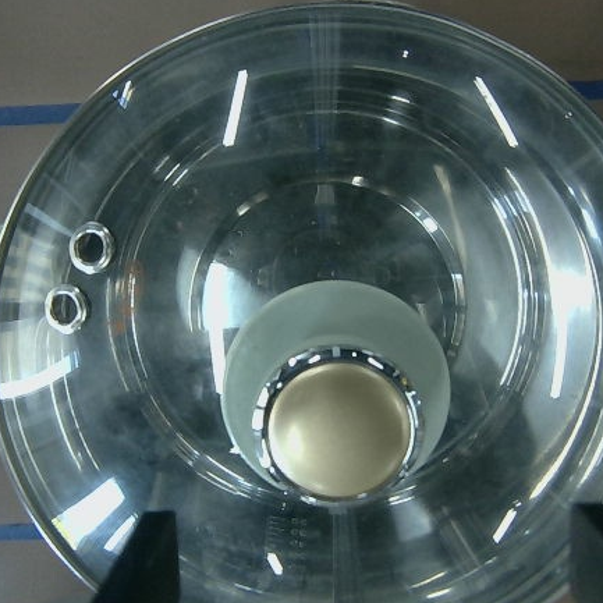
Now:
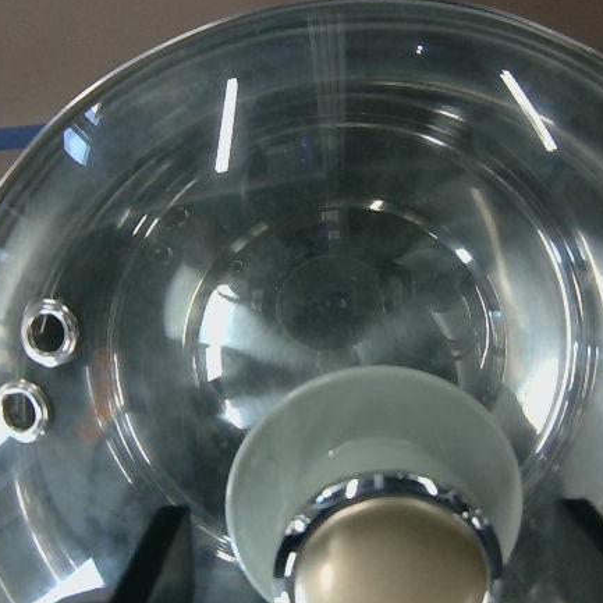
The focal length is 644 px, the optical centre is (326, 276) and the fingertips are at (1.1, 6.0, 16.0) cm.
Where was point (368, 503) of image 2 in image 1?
[327, 366]
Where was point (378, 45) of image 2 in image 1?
[366, 41]
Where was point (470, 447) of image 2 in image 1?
[411, 348]
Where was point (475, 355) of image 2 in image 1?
[440, 315]
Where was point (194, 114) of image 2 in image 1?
[212, 87]
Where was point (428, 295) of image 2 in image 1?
[400, 261]
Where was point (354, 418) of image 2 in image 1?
[321, 316]
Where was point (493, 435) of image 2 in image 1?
[431, 342]
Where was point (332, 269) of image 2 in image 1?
[320, 233]
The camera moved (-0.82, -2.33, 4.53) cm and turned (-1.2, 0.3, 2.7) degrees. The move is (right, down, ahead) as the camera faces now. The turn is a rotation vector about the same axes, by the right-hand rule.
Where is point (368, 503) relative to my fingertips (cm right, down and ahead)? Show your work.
Match in image 1: (327, 366)
Lens distortion: small
With the camera's turn undone = (327, 366) rotated by (1.2, -0.3, -2.7) degrees = (328, 352)
Disparity in y = 352 - 503 = -151 px
Pixels from centre = 352 - 276 = 76 px
Depth = (focal length * move down - pixels from centre * move ahead) / disparity = (644 * (-2.33) - 76 * 4.53) / (-151) = (-1500.52 - 344.28) / (-151) = -1844.8 / (-151) = 12.2 cm
Right of the camera = (x - centre x) * depth / focal length = (368 - 326) * 12.2 / 644 = 0.8 cm
Down from the camera = (y - centre y) * depth / focal length = (503 - 276) * 12.2 / 644 = 4.3 cm
Offset = (right, down, depth) - fingertips = (0.8, 4.3, 12.2) - (1.1, 6.0, 16.0) = (-0.3, -1.7, -3.8) cm
Between the fingers? no
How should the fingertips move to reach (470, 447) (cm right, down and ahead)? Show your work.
Match in image 1: (411, 348)
Lens distortion: small
With the camera's turn undone = (411, 348) rotated by (1.2, -0.3, -2.7) degrees = (410, 330)
Disparity in y = 330 - 447 = -117 px
Pixels from centre = 330 - 276 = 54 px
Depth = (focal length * move down - pixels from centre * move ahead) / disparity = (644 * (-2.33) - 54 * 4.53) / (-117) = (-1500.52 - 244.62) / (-117) = -1745.14 / (-117) = 14.9 cm
Right of the camera = (x - centre x) * depth / focal length = (470 - 326) * 14.9 / 644 = 3.3 cm
Down from the camera = (y - centre y) * depth / focal length = (447 - 276) * 14.9 / 644 = 4.0 cm
Offset = (right, down, depth) - fingertips = (3.3, 4.0, 14.9) - (1.1, 6.0, 16.0) = (2.2, -2.0, -1.1) cm
Between the fingers? no
